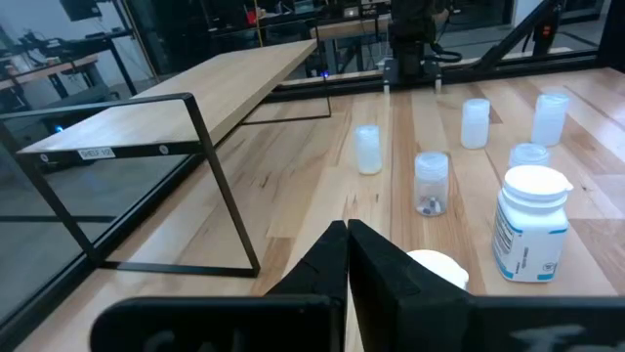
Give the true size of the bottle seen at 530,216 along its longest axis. 9.2 cm.
